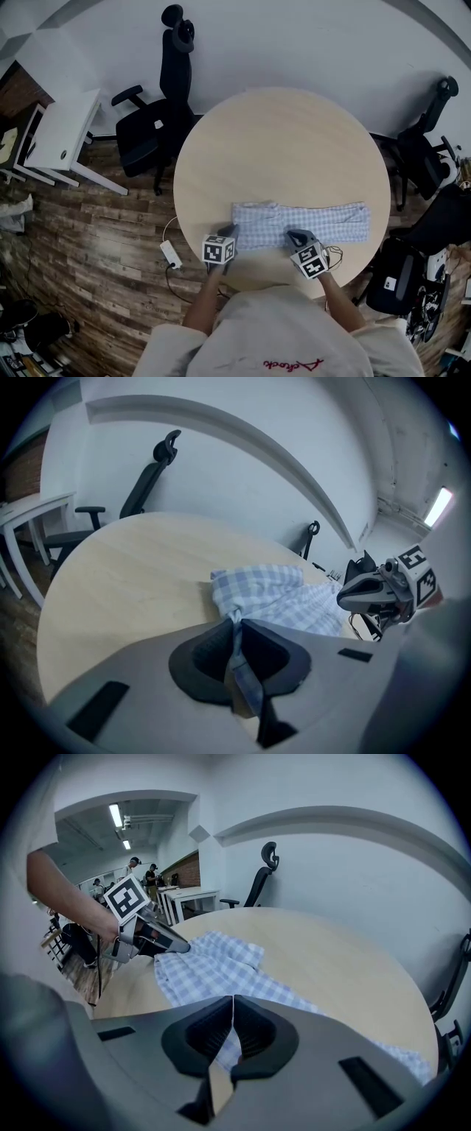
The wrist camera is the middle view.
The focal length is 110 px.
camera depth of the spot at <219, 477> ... 75.4 centimeters.
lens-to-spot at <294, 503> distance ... 110.3 centimeters.
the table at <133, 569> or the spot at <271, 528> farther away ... The spot at <271, 528>.
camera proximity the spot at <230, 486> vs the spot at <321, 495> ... The spot at <230, 486>.
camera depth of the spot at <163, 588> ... 13.0 centimeters.
